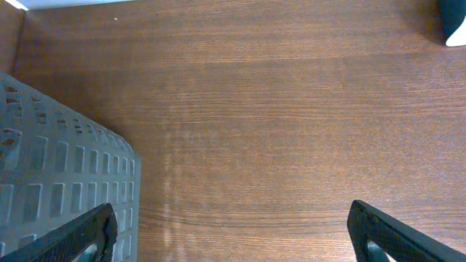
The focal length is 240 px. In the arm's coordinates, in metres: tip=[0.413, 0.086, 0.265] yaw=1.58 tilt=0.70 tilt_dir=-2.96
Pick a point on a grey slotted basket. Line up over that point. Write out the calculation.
Grey slotted basket: at (70, 163)
Spot straight below the gripper: (258, 194)
Gap right in the image ≈ -0.167 m
Gap up in the image ≈ 0.032 m
Image right, in the arm's axes = (cos(yaw), sin(yaw)) = (cos(1.58), sin(1.58)) = (-0.009, 1.000)
Image up, in the arm's axes = (-sin(yaw), cos(yaw)) = (-1.000, -0.009)
Move = gap right * image right + gap up * image up = -0.167 * (-0.009, 1.000) + 0.032 * (-1.000, -0.009) = (-0.030, -0.167) m
Goal = tip + move = (0.413, 0.086) + (-0.030, -0.167) = (0.383, -0.081) m
Length of the move = sqrt((-0.030)^2 + (-0.167)^2) = 0.170 m
Lined up before the move (within 0.02 m)? 0.170 >= 0.02, so no
